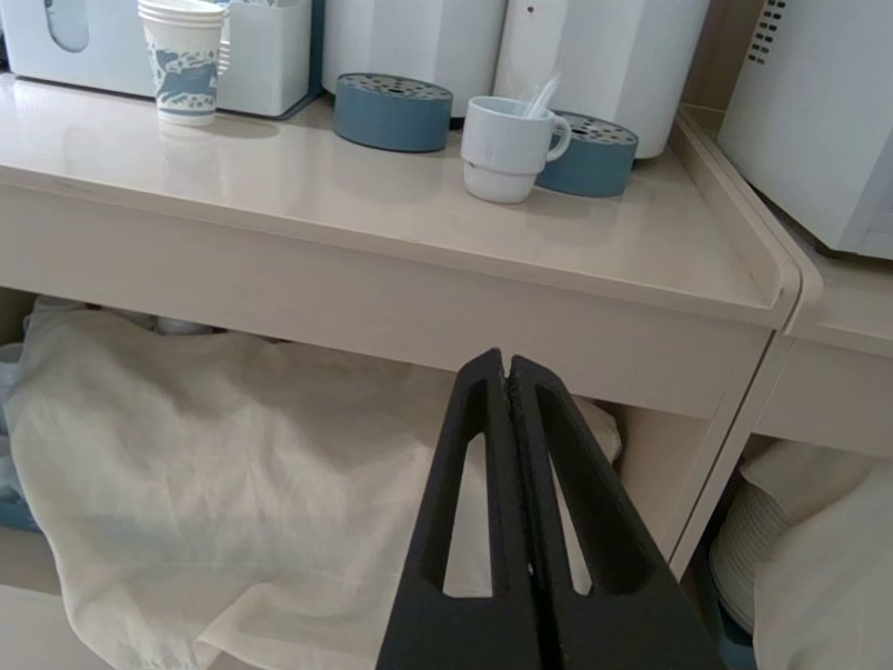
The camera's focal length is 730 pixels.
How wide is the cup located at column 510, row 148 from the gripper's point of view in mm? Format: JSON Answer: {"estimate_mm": 79}
